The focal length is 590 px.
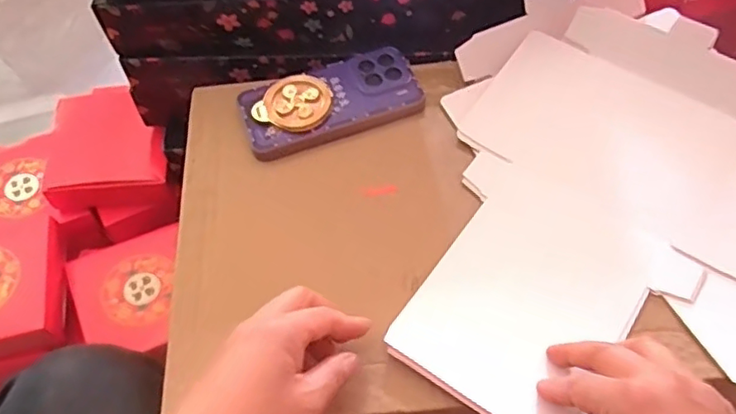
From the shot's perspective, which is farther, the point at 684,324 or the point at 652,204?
the point at 652,204

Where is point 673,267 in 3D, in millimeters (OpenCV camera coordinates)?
(216, 42, 419)

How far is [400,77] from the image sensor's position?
51.4 centimetres

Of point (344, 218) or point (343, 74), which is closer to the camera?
point (344, 218)

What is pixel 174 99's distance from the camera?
0.60 m

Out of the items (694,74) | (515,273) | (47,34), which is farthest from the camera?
(47,34)

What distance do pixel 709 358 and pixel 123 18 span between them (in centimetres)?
52.2

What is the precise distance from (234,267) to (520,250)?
212 millimetres

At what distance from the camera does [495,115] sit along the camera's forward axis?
49.0 centimetres

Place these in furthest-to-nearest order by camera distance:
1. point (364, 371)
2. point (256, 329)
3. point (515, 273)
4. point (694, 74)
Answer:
point (694, 74)
point (515, 273)
point (364, 371)
point (256, 329)

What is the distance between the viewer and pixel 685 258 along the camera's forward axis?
16.57 inches

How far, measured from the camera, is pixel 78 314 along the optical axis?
581 millimetres

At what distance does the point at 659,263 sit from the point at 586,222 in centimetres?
5.6

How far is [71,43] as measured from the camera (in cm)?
132.6

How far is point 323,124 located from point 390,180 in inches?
2.87

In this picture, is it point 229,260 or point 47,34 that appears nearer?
point 229,260

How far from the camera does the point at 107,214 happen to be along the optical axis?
66.3cm

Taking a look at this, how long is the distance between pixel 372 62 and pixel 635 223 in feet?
0.83

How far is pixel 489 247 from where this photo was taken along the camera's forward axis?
1.432 ft

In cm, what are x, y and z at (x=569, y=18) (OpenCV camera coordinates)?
(17.4, -16.3, 51.4)

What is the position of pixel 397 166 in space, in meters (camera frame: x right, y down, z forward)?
(0.024, -0.033, 0.482)

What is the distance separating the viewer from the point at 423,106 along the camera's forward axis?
1.666 feet

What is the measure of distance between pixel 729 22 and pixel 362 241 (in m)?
0.82
